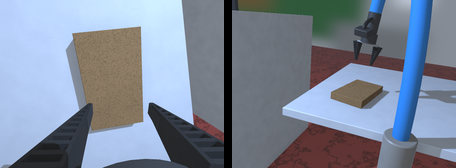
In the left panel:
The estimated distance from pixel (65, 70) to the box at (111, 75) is 10.7 centimeters.
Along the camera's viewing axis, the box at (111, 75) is 22.4 centimeters out.
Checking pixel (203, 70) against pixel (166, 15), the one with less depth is pixel (166, 15).
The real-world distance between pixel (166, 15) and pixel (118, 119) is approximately 26.0 centimeters.
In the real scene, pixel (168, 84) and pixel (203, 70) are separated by 48.2 centimeters, point to point.
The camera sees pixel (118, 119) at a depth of 25.7 centimeters.
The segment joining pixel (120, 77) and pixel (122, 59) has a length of 3.8 centimeters.
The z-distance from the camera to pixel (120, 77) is 22.7 centimeters.
